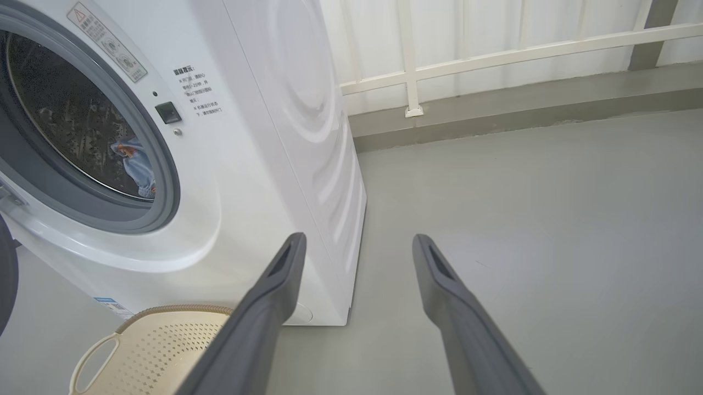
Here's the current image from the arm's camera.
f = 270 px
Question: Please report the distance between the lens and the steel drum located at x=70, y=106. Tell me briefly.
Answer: Depth: 471 millimetres.

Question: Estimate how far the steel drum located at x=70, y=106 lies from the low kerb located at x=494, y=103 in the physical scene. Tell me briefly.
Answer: Approximately 1183 millimetres.

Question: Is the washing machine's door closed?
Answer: No, it's open.

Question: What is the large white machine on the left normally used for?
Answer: It is used for washing clothes.

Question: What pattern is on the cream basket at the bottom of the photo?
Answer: Rows of small holes

